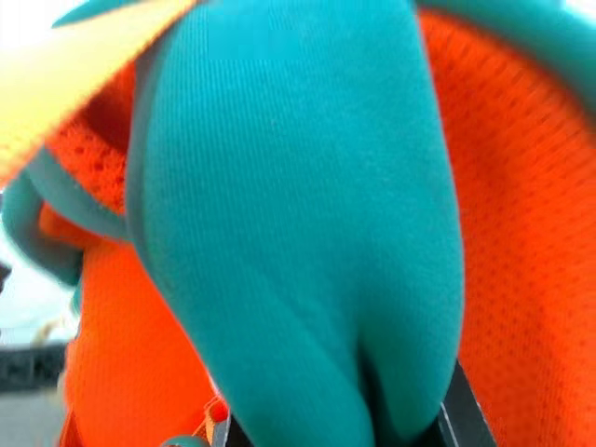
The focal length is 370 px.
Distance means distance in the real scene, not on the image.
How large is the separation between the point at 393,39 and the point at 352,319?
4.7 cm

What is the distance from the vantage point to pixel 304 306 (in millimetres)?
55

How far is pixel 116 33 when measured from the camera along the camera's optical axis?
0.068 metres

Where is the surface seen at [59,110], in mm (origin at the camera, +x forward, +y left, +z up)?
(60, 39, 19)

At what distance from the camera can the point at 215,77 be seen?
55mm

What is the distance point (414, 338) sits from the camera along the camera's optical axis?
56 mm

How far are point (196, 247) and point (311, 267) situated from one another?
0.057 ft

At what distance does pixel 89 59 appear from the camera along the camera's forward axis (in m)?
0.066

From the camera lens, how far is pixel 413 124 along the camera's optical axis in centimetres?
6.1

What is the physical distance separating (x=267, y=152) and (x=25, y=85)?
0.151 ft

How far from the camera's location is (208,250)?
2.14 inches

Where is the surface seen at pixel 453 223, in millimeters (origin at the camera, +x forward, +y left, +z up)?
(62, -27, 0)

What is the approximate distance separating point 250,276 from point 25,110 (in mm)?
47

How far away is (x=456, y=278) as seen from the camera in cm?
6.0

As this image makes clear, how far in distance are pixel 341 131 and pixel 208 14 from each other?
2.9 cm

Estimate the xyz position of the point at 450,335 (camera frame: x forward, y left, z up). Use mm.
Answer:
(59, -26, -18)

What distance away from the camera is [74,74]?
0.064 metres

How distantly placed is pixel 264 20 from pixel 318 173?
2.7cm
